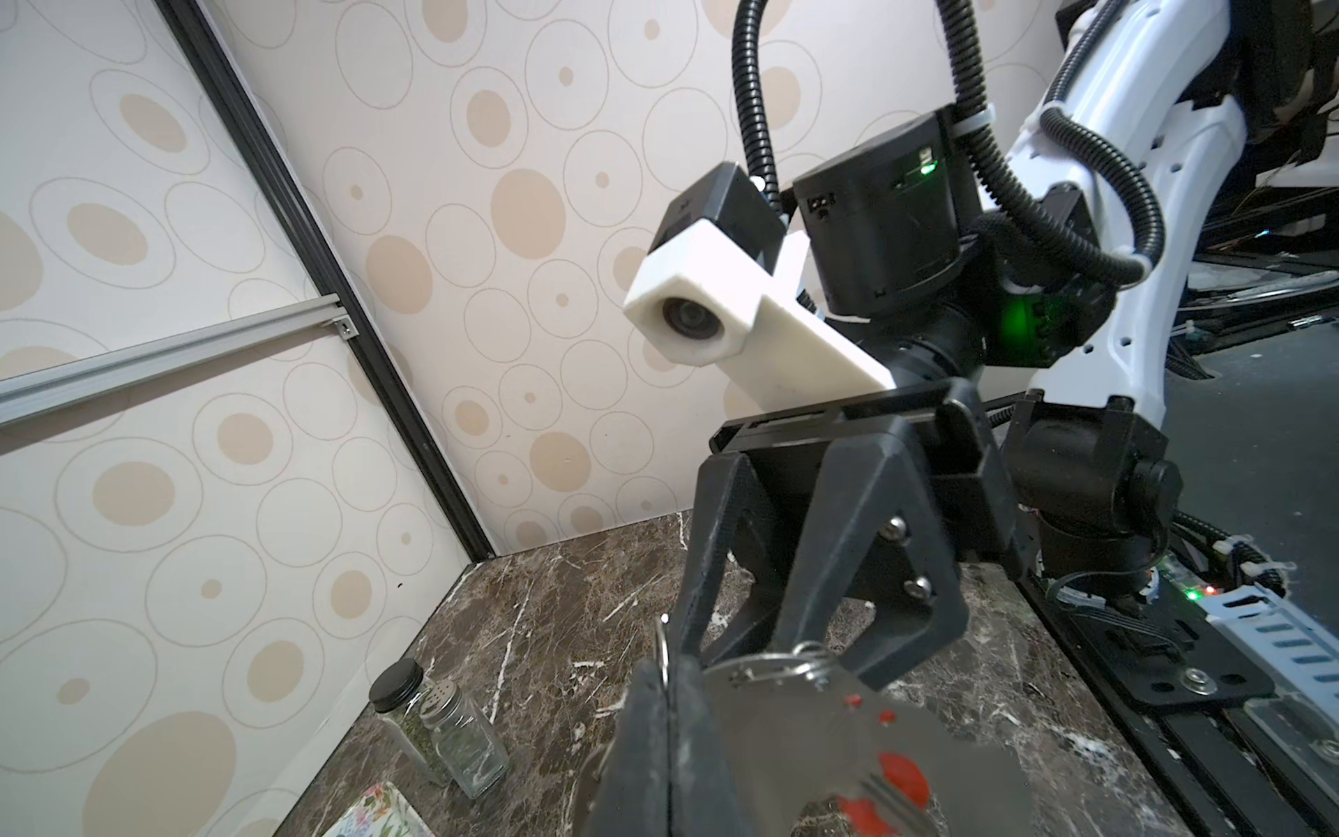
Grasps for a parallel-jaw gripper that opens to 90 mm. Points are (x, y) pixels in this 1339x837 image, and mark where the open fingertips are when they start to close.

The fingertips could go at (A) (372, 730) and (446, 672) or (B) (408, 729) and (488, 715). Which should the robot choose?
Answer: A

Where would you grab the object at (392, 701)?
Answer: [[386, 752], [451, 666]]

